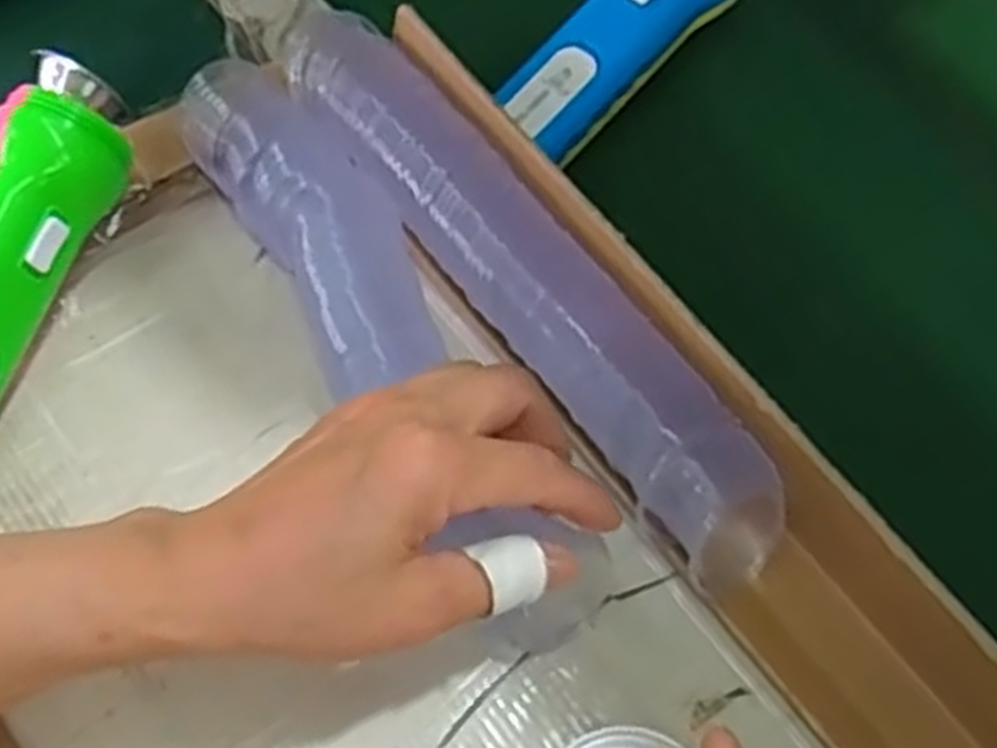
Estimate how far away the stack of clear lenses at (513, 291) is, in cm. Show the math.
Edges: (313, 11), (764, 564)
Real size ≈ 28.2 cm
Apparent size = √((764 − 313)² + (564 − 11)²) = 714 px
Focal length ≈ 1080 px
Distance from the camera = focal length × real size / apparent size = 1080 × 28.2 / 714 = 42.7 cm
